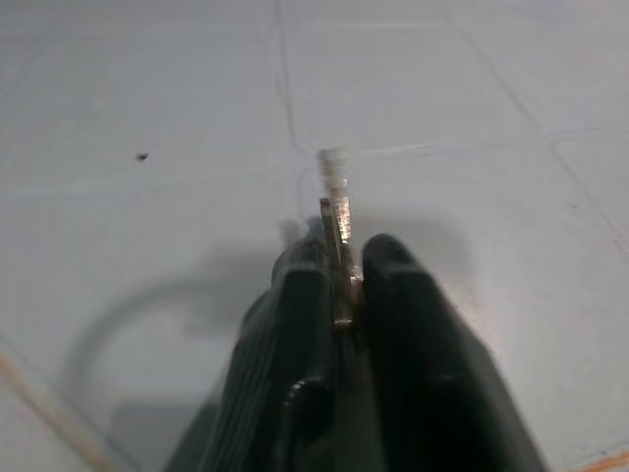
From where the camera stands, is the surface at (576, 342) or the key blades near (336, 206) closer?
the surface at (576, 342)
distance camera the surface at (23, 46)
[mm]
178 mm
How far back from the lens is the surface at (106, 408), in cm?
8.5 cm
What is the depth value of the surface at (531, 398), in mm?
91 mm
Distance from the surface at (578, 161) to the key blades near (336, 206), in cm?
10.4 cm
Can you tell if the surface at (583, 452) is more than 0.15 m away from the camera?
no
